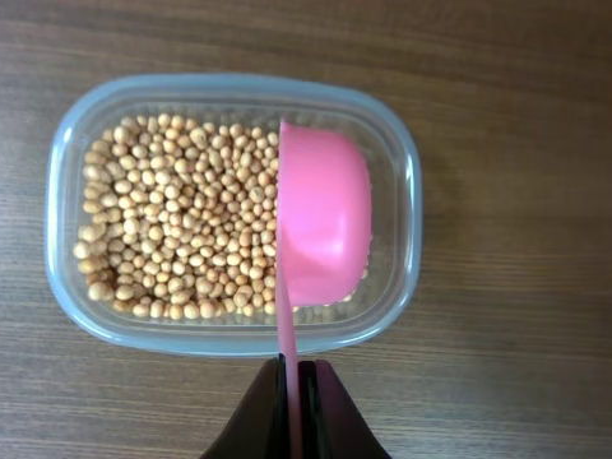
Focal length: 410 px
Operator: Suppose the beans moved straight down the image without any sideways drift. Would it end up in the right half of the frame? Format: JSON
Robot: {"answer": "no"}
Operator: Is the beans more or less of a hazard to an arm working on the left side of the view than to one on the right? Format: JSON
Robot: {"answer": "more"}
